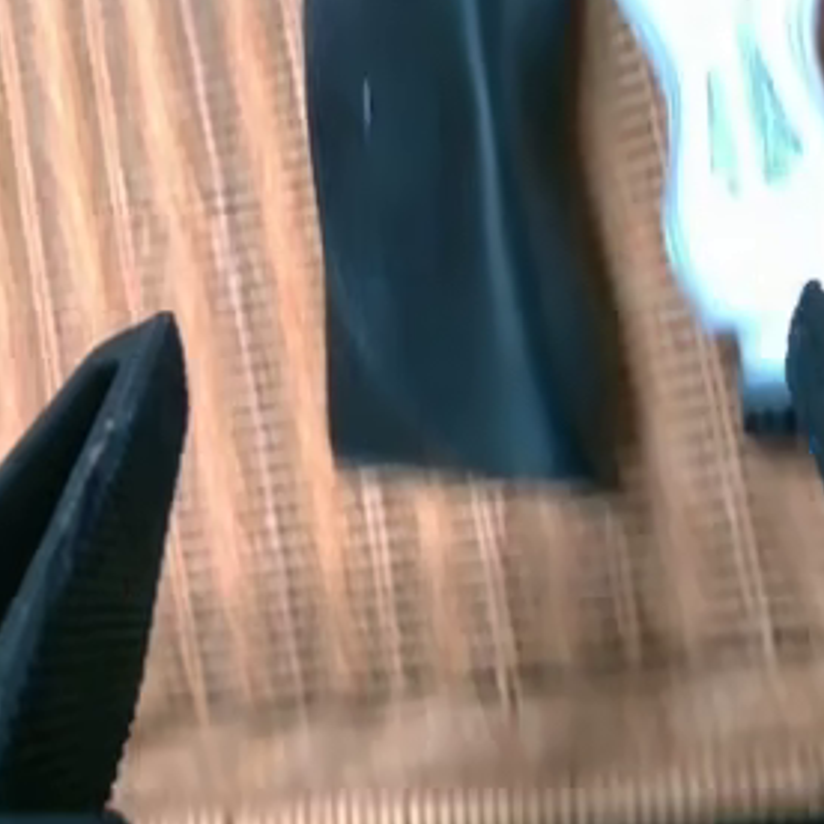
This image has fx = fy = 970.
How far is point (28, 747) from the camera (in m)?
0.070
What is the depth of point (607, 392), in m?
0.234
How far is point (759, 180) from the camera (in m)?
0.199
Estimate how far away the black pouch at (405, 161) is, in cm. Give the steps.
True size ~ 6.5 cm
Endpoints: (314, 168), (570, 150)
Size in the image = sqrt((570 - 314)**2 + (168 - 150)**2) = 257 px
Depth = focal length * true size / size in the image = 970 * 6.5 / 257 = 24.5 cm
